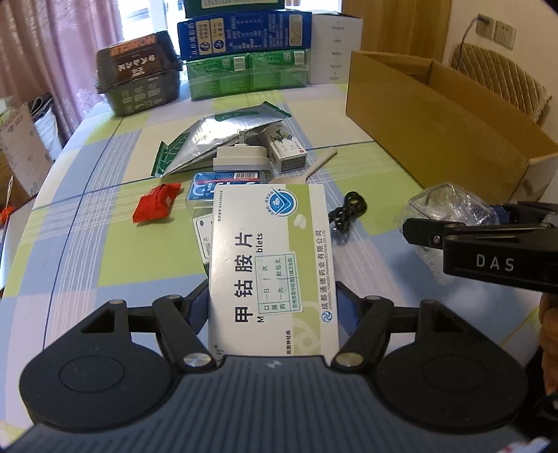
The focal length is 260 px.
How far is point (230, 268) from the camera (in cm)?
13.8
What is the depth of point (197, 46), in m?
0.42
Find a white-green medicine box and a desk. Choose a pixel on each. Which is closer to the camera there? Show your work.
White-green medicine box: pixel (272, 264), depth ~ 13.9 cm
Desk: pixel (87, 244), depth ~ 26.2 cm
Depths: 13.9 < 26.2
Answer: white-green medicine box
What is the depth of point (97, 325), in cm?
7.1
